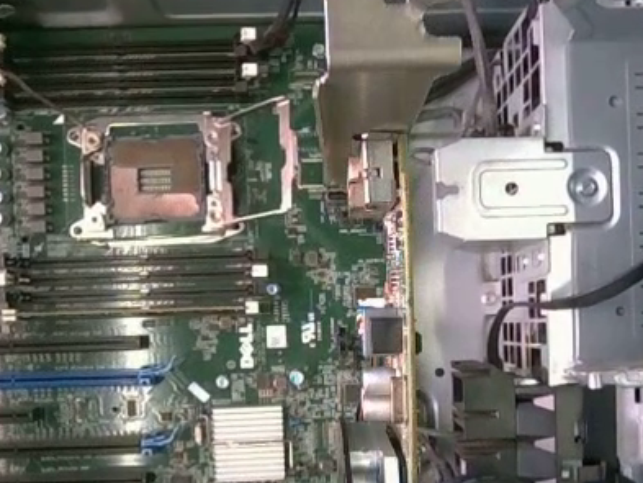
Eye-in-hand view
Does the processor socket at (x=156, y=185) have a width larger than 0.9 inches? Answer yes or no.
yes
